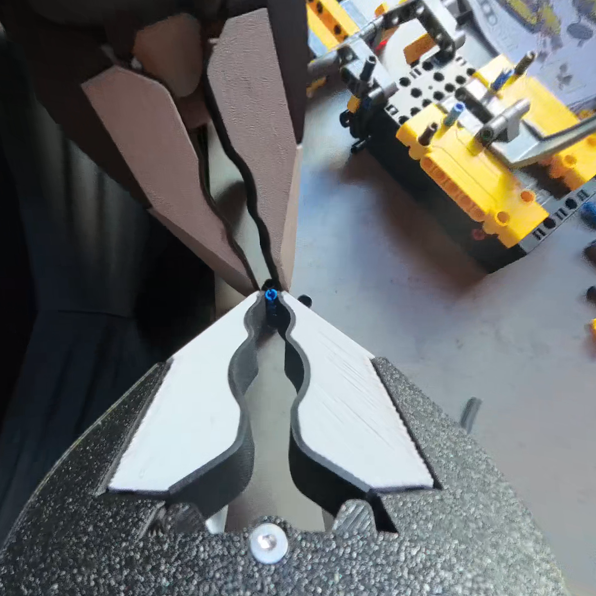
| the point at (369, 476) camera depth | 2.5 in |
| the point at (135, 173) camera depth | 4.7 in |
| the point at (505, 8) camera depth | 9.3 in |
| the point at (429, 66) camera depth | 7.4 in |
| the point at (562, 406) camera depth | 6.5 in |
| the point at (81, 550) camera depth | 1.9 in |
